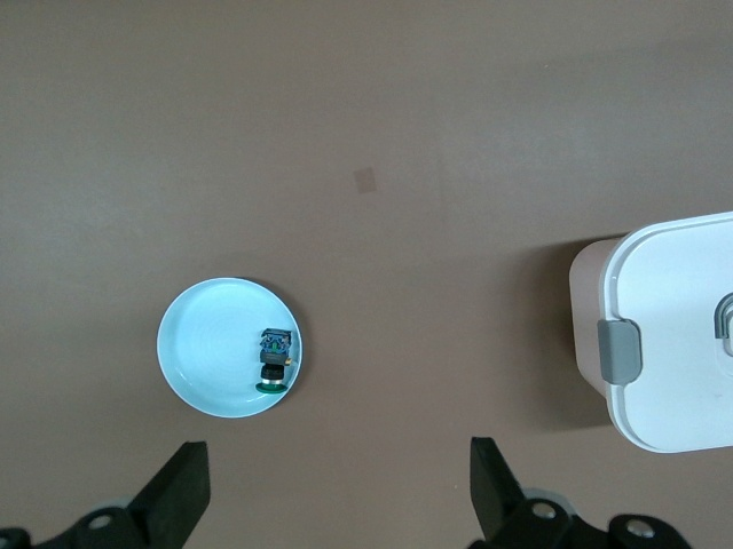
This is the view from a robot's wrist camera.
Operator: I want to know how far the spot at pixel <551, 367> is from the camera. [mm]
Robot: 586 mm
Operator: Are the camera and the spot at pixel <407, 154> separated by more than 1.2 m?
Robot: no
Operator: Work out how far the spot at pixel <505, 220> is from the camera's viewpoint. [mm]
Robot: 563 mm
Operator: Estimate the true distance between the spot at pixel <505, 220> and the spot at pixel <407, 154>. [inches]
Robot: 5.9 in
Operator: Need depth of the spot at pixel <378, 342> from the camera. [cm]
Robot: 58.2 cm
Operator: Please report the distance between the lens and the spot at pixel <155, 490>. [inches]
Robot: 4.6 in
